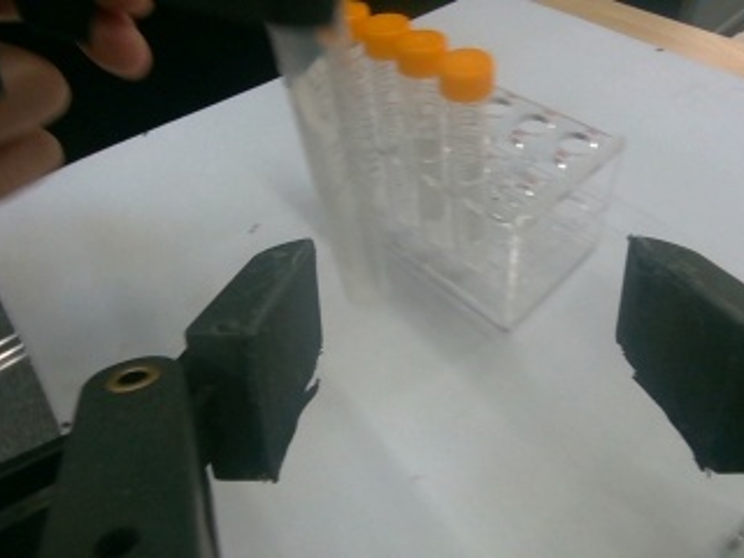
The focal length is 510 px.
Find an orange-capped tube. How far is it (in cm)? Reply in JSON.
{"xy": [421, 43], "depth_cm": 19.5}
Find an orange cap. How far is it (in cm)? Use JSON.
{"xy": [466, 63], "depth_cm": 18.2}
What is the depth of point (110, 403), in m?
0.063
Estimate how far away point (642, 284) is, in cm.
9.1
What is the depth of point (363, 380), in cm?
23.9
